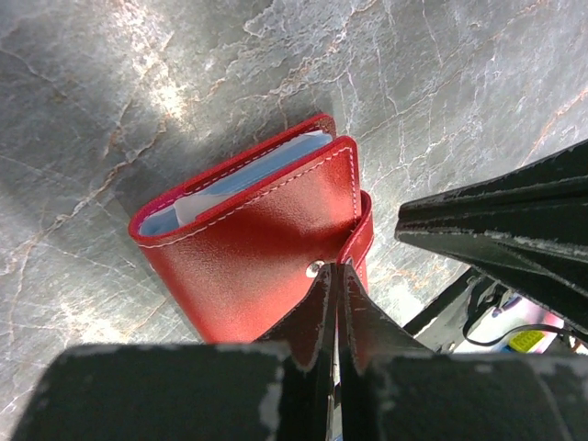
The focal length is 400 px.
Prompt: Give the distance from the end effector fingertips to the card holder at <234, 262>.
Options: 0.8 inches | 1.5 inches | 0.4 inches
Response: 1.5 inches

